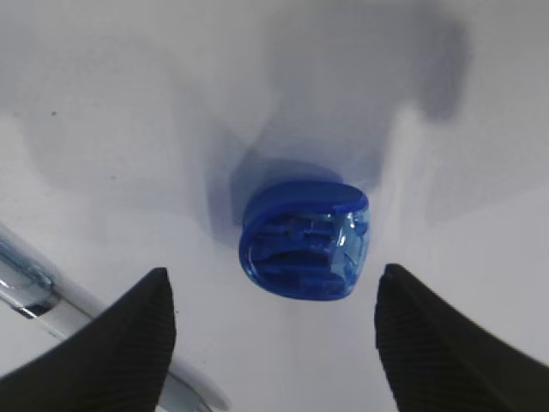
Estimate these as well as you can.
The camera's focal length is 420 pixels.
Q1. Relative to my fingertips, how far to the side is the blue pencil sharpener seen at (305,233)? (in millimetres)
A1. The left/right displacement of the blue pencil sharpener seen at (305,233) relative to the tool tip is 10 millimetres to the right.

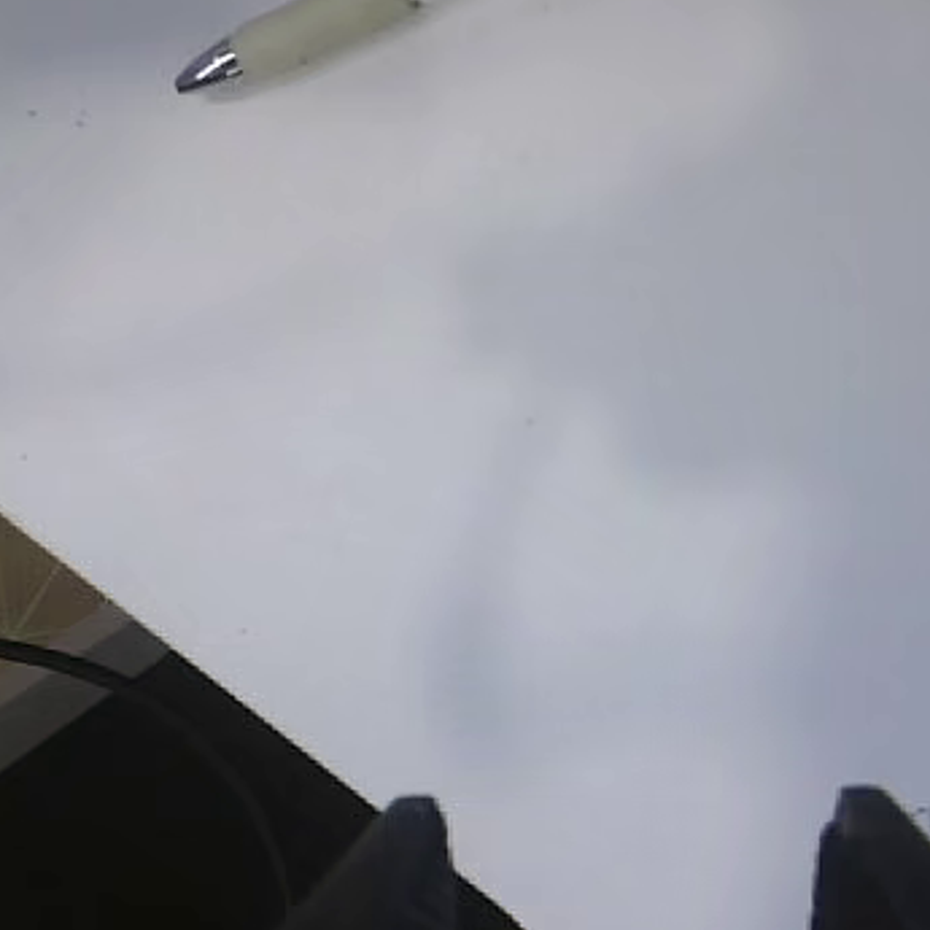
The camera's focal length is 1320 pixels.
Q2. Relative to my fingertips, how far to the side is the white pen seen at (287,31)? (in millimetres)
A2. The left/right displacement of the white pen seen at (287,31) relative to the tool tip is 67 millimetres to the left.

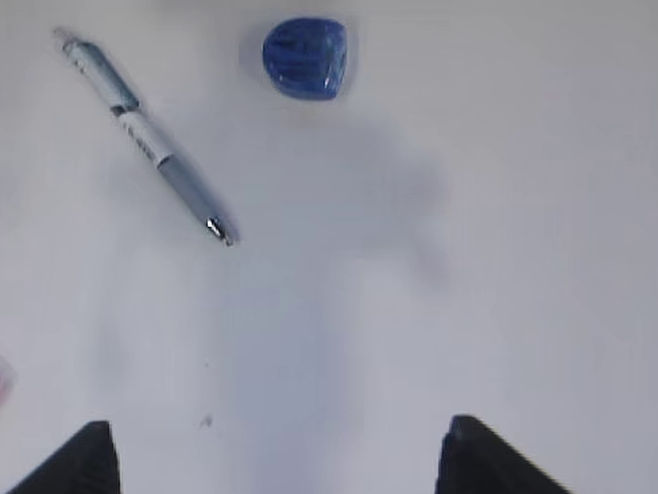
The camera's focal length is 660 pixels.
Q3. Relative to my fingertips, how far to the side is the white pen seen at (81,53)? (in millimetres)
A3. The left/right displacement of the white pen seen at (81,53) relative to the tool tip is 96 millimetres to the left.

